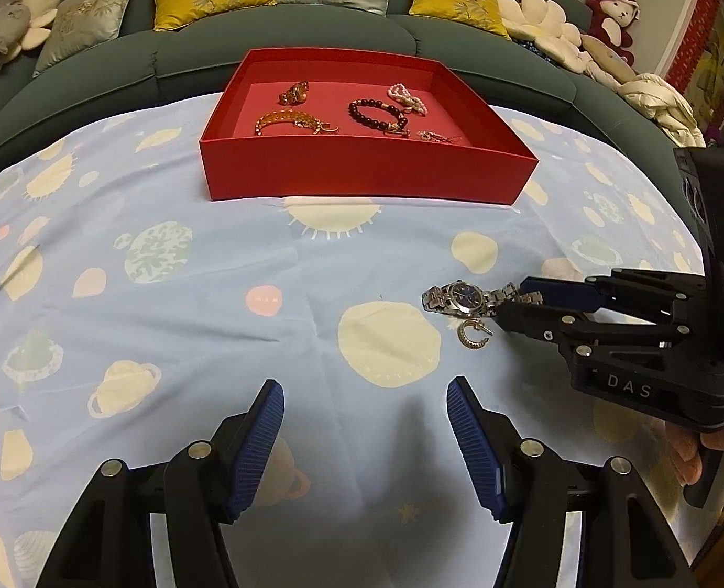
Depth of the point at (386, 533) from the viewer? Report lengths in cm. 11 cm
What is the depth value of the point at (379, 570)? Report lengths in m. 0.10 m
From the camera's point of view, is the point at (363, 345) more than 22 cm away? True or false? false
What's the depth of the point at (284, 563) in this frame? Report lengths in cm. 10 cm
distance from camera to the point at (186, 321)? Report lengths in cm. 15 cm
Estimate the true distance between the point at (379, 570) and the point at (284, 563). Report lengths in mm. 41 mm
